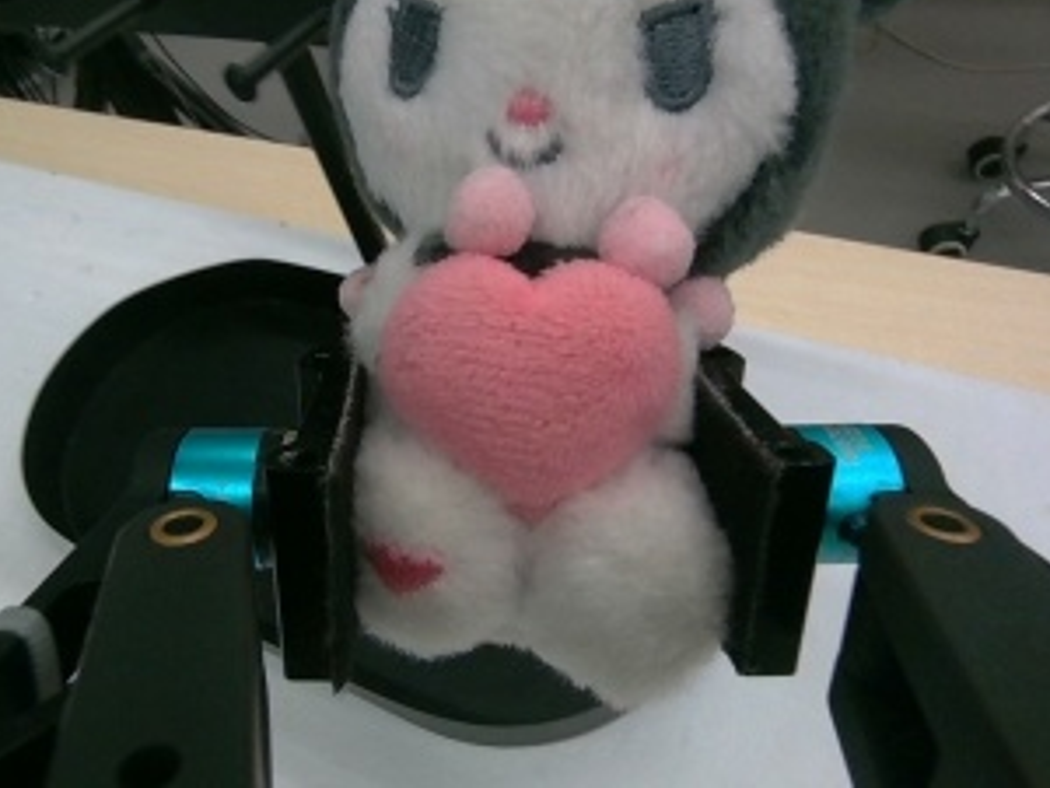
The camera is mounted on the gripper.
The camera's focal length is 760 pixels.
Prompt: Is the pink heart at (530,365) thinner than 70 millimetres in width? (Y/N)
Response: Y.

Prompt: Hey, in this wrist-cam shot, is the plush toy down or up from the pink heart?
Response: Up.

